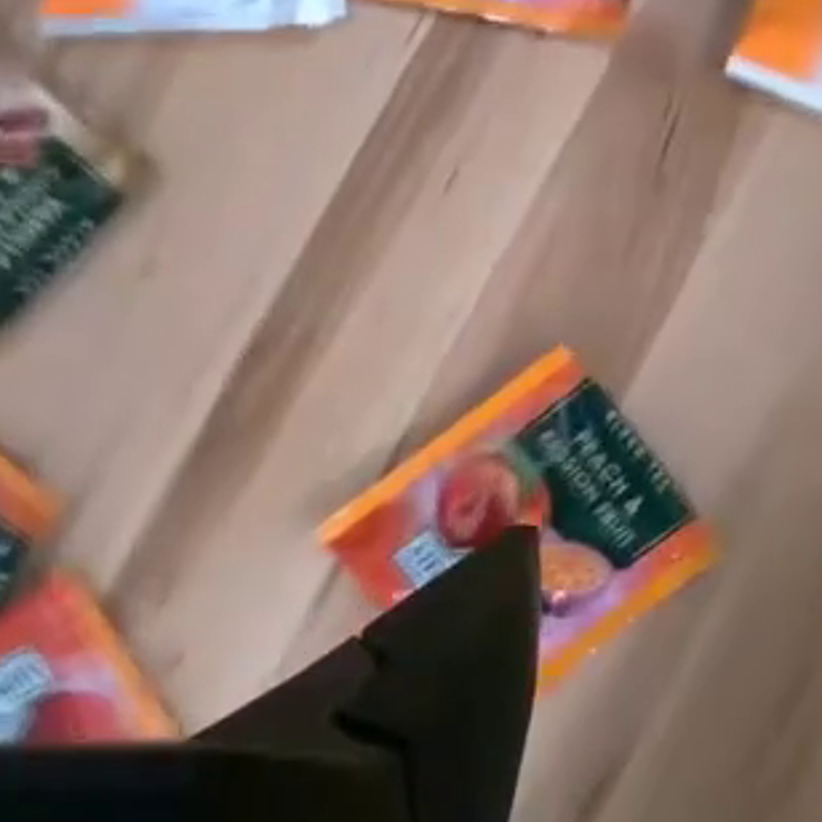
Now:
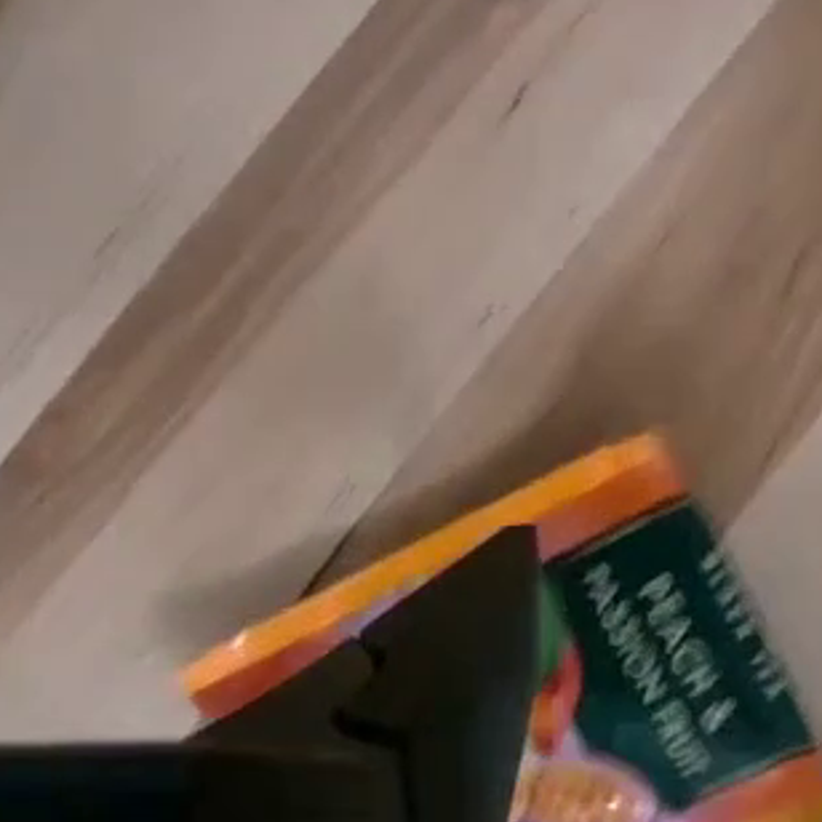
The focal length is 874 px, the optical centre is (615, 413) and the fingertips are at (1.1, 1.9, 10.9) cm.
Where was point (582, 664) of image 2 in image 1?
[548, 488]
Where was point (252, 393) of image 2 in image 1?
[332, 373]
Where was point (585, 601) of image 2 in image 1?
[543, 449]
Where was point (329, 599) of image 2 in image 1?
[395, 477]
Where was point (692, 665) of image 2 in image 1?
[612, 478]
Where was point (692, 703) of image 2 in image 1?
[616, 501]
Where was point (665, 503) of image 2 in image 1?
[579, 386]
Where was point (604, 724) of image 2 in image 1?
[568, 521]
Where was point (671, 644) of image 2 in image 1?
[597, 467]
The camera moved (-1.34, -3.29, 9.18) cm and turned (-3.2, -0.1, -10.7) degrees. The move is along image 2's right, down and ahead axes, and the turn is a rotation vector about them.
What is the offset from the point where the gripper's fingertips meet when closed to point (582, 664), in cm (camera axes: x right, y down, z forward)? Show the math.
In image 1: (548, 488)
Lens distortion: small
Corrected for the turn = (548, 488) rotated by (3.2, 0.1, 10.7) degrees = (542, 426)
Disparity in y = 426 - 664 = -238 px
Pixels from centre = 426 - 413 = 13 px
Depth = (focal length * move down - pixels from centre * move ahead) / disparity = (874 * (-3.29) - 13 * 9.18) / (-238) = (-2875.46 - 119.34) / (-238) = -2994.8 / (-238) = 12.6 cm
Right of the camera = (x - centre x) * depth / focal length = (582 - 615) * 12.6 / 874 = -0.5 cm
Down from the camera = (y - centre y) * depth / focal length = (664 - 413) * 12.6 / 874 = 3.6 cm
From the fingertips = (right, down, depth) - fingertips = (-0.5, 3.6, 12.6) - (1.1, 1.9, 10.9) = (-1.6, 1.7, 1.7) cm
Between the fingers? no
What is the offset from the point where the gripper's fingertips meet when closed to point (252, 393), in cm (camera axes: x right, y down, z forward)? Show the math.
In image 1: (332, 373)
Lens distortion: small
Corrected for the turn = (332, 373) rotated by (3.2, 0.1, 10.7) degrees = (349, 272)
Disparity in y = 272 - 393 = -121 px
Pixels from centre = 272 - 413 = -141 px
Depth = (focal length * move down - pixels from centre * move ahead) / disparity = (874 * (-3.29) - (-141) * 9.18) / (-121) = (-2875.46 - (-1294.38)) / (-121) = -1581.08 / (-121) = 13.1 cm
Right of the camera = (x - centre x) * depth / focal length = (252 - 615) * 13.1 / 874 = -5.4 cm
Down from the camera = (y - centre y) * depth / focal length = (393 - 413) * 13.1 / 874 = -0.3 cm
From the fingertips = (right, down, depth) - fingertips = (-5.4, -0.3, 13.1) - (1.1, 1.9, 10.9) = (-6.5, -2.2, 2.2) cm
Between the fingers? no
